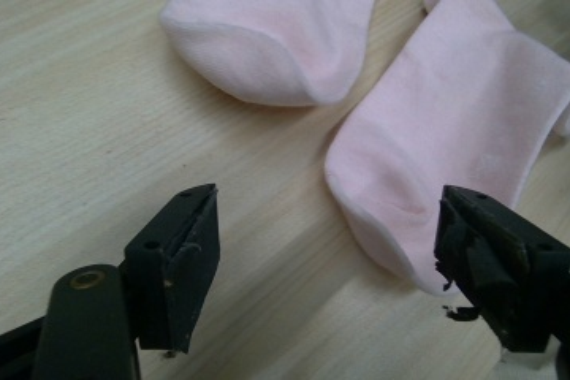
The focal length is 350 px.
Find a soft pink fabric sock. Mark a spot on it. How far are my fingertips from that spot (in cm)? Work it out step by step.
Where the fingertips would meet: pixel (328, 213), depth ≈ 11.4 cm
Soft pink fabric sock: pixel (472, 95), depth ≈ 15.9 cm
Ahead = object depth − fingertip depth = 15.9 − 11.4 = 4.5 cm
Right of the fingertips ≈ 7.1 cm
Down from the fingertips ≈ -5.1 cm
Total distance = √(ahead² + right² + down²) = √(4.5² + 7.1² + (-5.1)²) = 9.8 cm
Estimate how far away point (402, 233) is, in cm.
13.0
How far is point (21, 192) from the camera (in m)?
0.108
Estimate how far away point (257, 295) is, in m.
0.118
